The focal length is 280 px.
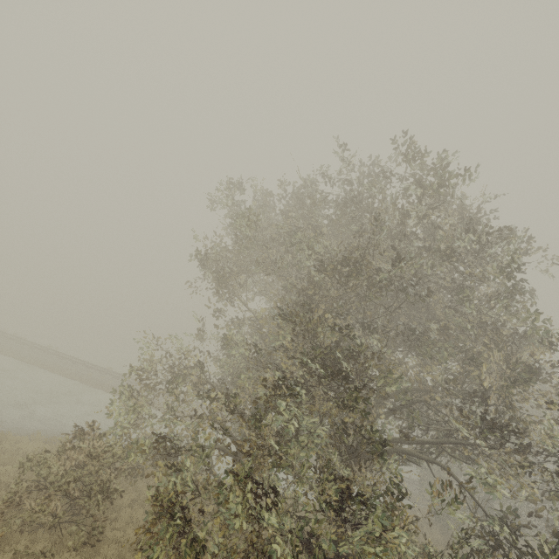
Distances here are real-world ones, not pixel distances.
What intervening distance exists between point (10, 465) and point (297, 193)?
604 inches

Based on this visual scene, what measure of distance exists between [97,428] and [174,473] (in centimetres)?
399

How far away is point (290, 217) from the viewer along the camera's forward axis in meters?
11.1

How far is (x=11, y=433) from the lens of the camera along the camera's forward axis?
491 inches

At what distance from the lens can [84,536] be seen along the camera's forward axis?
8750mm

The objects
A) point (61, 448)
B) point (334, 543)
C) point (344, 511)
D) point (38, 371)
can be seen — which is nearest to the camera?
point (344, 511)

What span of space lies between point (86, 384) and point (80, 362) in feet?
12.8

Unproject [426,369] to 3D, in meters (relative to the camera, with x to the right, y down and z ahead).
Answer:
(4.36, 2.66, 8.29)

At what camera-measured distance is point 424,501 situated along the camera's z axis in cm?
2698

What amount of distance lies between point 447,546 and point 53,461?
11.6 metres

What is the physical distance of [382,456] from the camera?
22.4ft

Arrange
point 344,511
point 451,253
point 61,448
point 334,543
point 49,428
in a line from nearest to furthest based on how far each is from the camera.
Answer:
point 344,511 < point 451,253 < point 334,543 < point 61,448 < point 49,428

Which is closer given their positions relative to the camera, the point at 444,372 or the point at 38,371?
the point at 444,372

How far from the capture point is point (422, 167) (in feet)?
27.5

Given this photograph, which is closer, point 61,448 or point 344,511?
point 344,511

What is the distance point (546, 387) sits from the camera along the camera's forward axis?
790 inches

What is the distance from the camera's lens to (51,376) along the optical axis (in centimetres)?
2433

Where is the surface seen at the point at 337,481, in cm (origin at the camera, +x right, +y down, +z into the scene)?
(138, 479, 662)

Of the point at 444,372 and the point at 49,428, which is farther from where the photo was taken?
the point at 49,428

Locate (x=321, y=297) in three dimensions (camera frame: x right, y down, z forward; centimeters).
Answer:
(131, 56, 867)
